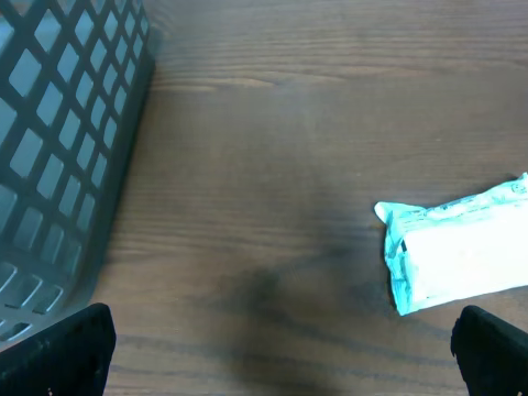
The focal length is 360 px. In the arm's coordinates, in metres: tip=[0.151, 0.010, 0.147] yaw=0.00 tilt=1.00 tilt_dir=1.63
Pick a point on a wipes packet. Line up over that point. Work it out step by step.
Wipes packet: at (472, 246)
Going straight down, the gripper lands at: (303, 377)
Gap right in the picture ≈ 0.117 m
Gap up in the picture ≈ 0.075 m
Picture right, in the arm's axes = (cos(yaw), sin(yaw)) = (cos(0.00), sin(0.00)) = (1.000, 0.000)
Picture up, in the arm's axes = (-sin(yaw), cos(yaw)) = (0.000, 1.000)
Move = gap right × picture right + gap up × picture up = 0.117 × (1.000, 0.000) + 0.075 × (0.000, 1.000) = (0.117, 0.075) m
Goal = tip + move = (0.151, 0.010) + (0.117, 0.075) = (0.268, 0.085) m
Distance to move = √(0.117² + 0.075²) = 0.139 m
Lined up to begin with (within 0.02 m)? 0.139 ≥ 0.02, so no
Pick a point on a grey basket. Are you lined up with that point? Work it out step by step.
Grey basket: at (40, 65)
Going straight down, the gripper lands at: (303, 377)
Gap right in the picture ≈ -0.138 m
Gap up in the picture ≈ 0.146 m
Picture right, in the arm's axes = (cos(yaw), sin(yaw)) = (cos(0.00), sin(0.00)) = (1.000, 0.000)
Picture up, in the arm's axes = (-sin(yaw), cos(yaw)) = (0.000, 1.000)
Move = gap right × picture right + gap up × picture up = -0.138 × (1.000, 0.000) + 0.146 × (0.000, 1.000) = (-0.138, 0.146) m
Goal = tip + move = (0.151, 0.010) + (-0.138, 0.146) = (0.013, 0.156) m
Distance to move = √((-0.138)² + 0.146²) = 0.201 m
Lined up (within 0.02 m)? 0.201 ≥ 0.02, so no
